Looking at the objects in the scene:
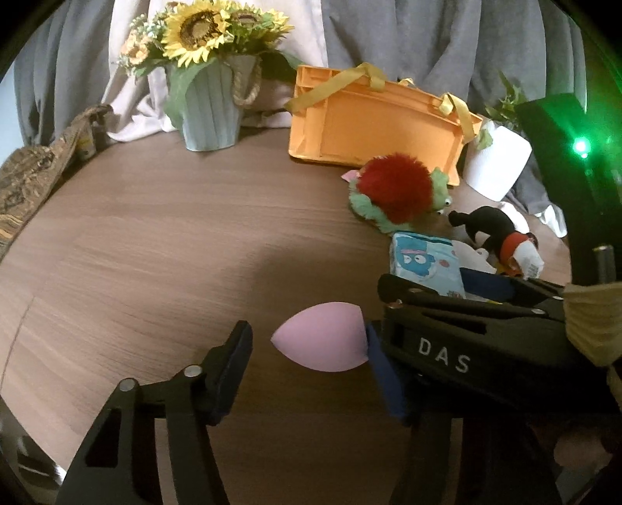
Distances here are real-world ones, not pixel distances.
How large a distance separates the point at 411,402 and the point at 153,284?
0.18 meters

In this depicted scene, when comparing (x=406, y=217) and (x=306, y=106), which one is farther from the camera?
(x=306, y=106)

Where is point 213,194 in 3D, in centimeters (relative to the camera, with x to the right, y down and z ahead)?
(-10.6, -7.9, 24.6)

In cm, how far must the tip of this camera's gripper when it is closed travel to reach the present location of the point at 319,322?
1.4

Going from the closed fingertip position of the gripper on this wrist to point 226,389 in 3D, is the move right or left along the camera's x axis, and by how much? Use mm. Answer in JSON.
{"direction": "left", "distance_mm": 29}

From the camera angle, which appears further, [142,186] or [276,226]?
[142,186]

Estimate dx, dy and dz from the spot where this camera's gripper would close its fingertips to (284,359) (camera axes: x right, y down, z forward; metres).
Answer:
(-0.014, 0.021, 0.001)

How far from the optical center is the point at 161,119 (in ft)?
1.39

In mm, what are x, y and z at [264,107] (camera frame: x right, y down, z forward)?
(-93, -336, 429)

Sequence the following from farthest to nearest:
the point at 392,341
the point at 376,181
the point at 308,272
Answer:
the point at 376,181 > the point at 308,272 > the point at 392,341

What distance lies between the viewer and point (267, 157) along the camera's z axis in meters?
0.33

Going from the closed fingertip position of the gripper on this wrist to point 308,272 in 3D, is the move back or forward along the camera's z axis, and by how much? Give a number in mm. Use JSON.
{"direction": "forward", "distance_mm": 50}

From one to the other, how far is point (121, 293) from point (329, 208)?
0.21 meters

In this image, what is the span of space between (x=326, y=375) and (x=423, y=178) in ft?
0.64

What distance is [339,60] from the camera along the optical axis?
1.259ft

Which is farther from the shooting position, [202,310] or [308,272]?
[308,272]

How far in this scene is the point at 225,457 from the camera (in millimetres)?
86

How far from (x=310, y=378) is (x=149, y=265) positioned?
15.2 cm

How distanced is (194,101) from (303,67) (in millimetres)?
167

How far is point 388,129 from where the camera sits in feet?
0.93

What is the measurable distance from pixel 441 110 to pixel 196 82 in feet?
1.11

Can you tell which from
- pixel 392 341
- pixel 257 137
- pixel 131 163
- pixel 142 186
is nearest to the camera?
pixel 392 341

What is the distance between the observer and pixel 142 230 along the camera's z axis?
0.19 meters

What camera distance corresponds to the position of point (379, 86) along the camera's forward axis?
0.23 m

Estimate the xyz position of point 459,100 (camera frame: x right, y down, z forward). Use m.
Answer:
(0.208, -0.226, 0.222)

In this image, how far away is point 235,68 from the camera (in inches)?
9.52

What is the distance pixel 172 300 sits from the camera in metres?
0.15
